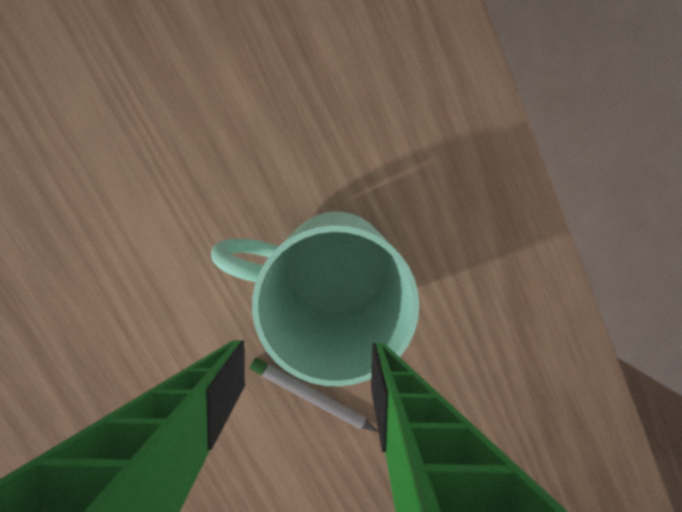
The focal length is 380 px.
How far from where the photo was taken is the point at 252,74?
0.903 ft

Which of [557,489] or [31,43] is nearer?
[31,43]

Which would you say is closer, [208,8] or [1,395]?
[208,8]

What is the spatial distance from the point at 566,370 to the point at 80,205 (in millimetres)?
417

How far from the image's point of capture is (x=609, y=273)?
2.472 ft

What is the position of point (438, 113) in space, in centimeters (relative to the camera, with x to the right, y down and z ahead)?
(7.3, -10.7, 28.1)

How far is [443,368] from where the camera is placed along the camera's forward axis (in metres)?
0.32

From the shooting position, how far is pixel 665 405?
1361 mm

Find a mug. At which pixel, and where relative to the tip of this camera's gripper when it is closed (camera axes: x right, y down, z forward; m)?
(327,297), offset (0.001, -0.006, 0.165)

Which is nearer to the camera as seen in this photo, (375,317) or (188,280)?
(375,317)

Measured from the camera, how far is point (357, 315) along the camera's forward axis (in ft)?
0.94

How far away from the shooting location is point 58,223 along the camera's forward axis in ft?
0.96

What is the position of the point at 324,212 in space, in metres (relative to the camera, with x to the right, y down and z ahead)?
(-0.013, -0.034, 0.293)

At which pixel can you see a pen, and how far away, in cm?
[310, 394], 30.9 cm

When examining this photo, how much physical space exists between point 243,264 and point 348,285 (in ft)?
0.38

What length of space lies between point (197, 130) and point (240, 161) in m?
0.04

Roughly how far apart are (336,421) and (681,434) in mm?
1721

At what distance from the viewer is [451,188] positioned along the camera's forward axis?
0.29 m

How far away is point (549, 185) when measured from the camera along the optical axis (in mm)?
291
